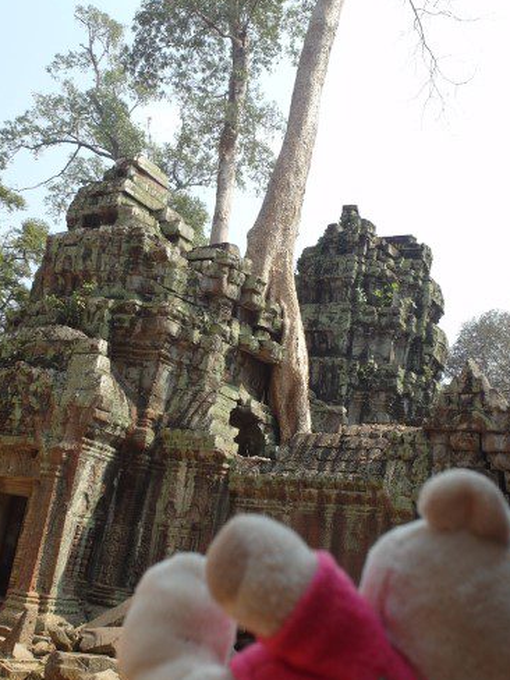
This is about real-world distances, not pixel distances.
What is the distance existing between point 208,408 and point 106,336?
1.71m

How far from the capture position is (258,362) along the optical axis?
12635mm

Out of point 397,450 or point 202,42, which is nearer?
point 397,450

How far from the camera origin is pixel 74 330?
10305 millimetres

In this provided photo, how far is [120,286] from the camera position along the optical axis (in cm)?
1116

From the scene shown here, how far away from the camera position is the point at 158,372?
1028 cm

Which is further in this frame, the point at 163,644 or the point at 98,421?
the point at 98,421

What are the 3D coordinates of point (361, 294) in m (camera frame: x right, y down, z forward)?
(2.58, -1.10, 18.53)

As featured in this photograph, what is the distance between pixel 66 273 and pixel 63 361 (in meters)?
2.18

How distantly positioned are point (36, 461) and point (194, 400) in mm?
2199

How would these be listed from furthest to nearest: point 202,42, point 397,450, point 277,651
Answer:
point 202,42, point 397,450, point 277,651

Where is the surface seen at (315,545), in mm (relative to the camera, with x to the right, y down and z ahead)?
(668, 2269, 8413)

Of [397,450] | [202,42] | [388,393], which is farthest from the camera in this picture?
[202,42]

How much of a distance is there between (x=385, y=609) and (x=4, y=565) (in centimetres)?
1025

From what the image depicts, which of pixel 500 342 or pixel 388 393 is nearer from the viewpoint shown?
pixel 388 393

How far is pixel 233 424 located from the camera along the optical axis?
12334mm

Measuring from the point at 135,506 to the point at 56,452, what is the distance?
1310mm

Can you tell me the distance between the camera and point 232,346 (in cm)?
1174

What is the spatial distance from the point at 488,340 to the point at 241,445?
18013mm

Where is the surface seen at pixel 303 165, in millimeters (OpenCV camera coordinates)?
(987, -3596, 15701)

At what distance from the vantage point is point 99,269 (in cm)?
1143

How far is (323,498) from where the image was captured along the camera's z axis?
864cm

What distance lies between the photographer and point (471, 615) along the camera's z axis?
4.36 feet
